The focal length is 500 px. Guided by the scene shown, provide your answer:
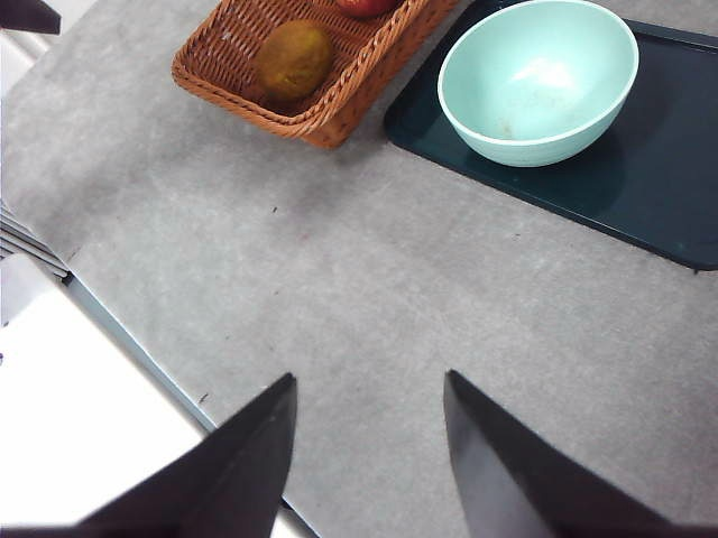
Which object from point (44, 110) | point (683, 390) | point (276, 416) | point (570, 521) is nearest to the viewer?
point (570, 521)

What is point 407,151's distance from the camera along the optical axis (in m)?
0.40

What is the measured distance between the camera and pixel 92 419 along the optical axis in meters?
0.39

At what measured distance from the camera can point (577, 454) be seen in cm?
27.3

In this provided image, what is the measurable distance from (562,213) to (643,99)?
104mm

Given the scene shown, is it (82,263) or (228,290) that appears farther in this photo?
(82,263)

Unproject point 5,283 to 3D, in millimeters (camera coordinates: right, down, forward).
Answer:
(-352, 15, 492)

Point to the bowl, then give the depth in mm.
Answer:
[537, 79], 373 mm

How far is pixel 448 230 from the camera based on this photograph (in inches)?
14.08

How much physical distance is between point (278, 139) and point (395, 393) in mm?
256

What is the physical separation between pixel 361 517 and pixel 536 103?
304 mm

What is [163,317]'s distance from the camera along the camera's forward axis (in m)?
0.41

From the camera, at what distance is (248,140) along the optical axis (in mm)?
466

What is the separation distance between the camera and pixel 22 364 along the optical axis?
1.429 ft

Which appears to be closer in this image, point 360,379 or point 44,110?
point 360,379

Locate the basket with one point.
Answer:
(325, 118)

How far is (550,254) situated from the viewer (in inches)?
12.82

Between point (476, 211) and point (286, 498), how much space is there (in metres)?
0.23

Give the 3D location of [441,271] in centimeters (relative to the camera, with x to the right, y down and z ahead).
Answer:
(5.0, 0.3, 34.5)
